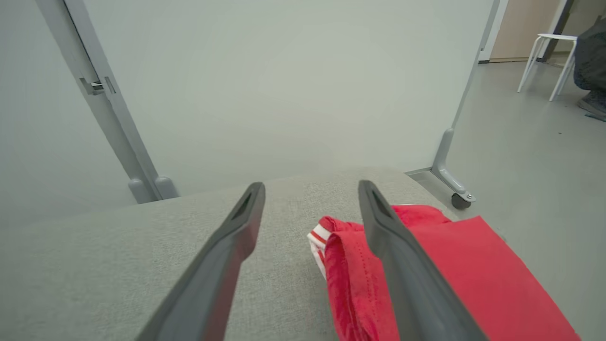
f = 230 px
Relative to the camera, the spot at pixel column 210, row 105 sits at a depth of 57 cm.
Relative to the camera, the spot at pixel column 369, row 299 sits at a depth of 18 cm.
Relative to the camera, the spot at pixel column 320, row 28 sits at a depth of 55 cm.
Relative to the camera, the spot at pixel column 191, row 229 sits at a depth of 31 cm.
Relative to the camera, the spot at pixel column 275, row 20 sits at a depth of 51 cm.
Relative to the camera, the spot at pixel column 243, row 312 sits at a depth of 22 cm.
